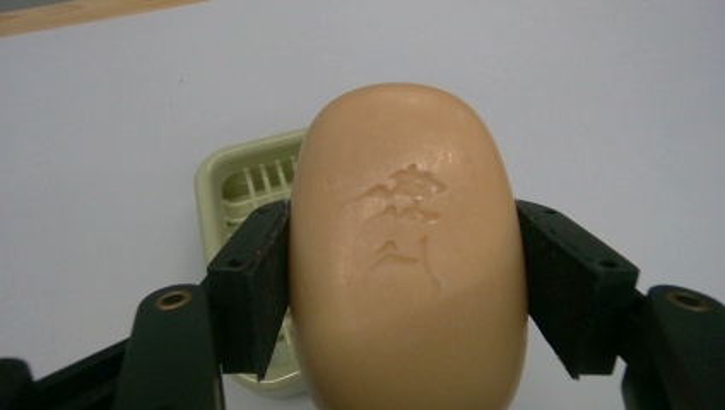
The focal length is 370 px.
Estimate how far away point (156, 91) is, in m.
0.256
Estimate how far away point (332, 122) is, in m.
0.088
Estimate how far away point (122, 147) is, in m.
0.232
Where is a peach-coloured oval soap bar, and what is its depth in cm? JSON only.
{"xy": [409, 286], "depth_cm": 7.3}
